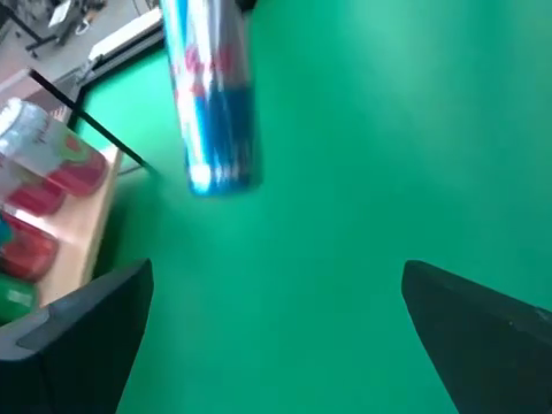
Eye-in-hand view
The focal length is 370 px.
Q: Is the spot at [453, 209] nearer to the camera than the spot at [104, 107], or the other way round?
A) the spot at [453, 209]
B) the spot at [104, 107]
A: A
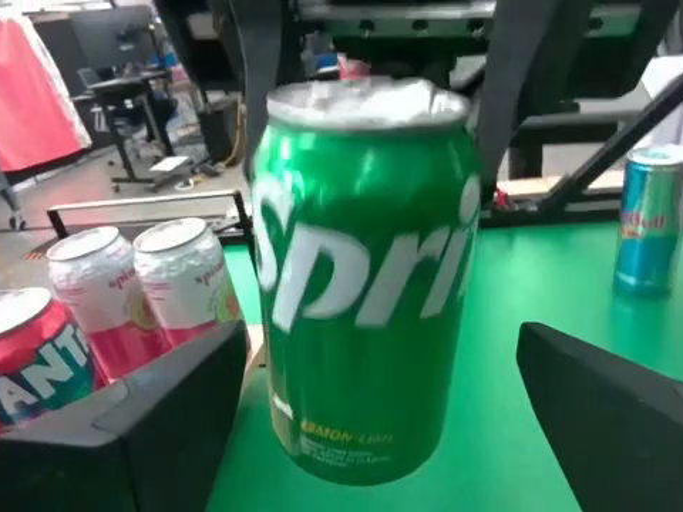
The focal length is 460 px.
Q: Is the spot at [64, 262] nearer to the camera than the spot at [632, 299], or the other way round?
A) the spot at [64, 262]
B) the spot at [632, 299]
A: A
